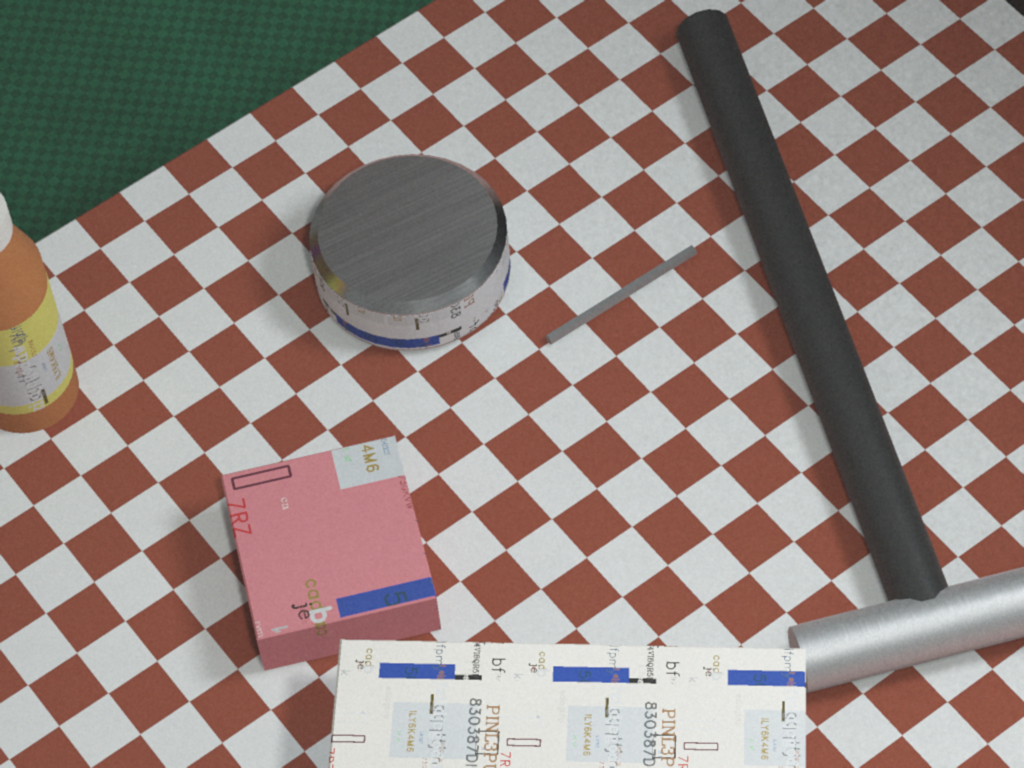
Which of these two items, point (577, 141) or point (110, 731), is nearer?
point (110, 731)

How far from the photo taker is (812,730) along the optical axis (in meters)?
1.24

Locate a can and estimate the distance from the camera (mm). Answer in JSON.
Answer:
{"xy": [410, 252], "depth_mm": 1334}

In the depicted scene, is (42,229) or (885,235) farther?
(42,229)

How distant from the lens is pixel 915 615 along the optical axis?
1234 mm

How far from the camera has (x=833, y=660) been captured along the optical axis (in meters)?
1.23

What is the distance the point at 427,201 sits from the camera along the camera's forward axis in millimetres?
1348

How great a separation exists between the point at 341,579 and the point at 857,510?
211 millimetres

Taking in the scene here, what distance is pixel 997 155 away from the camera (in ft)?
4.56

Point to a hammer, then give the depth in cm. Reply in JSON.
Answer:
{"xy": [842, 408], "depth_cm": 129.1}

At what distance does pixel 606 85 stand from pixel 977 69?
16.7cm

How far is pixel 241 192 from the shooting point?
1400 mm

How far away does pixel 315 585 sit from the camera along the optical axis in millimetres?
1255

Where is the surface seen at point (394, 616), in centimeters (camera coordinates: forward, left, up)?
(125.4, 4.7, -9.3)

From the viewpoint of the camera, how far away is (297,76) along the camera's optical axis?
259.1 cm

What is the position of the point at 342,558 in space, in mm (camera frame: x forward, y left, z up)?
(1261, 68, -70)

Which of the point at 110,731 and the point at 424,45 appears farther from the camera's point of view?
the point at 424,45

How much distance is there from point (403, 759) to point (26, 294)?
0.33 metres

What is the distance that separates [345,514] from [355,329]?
0.10 m
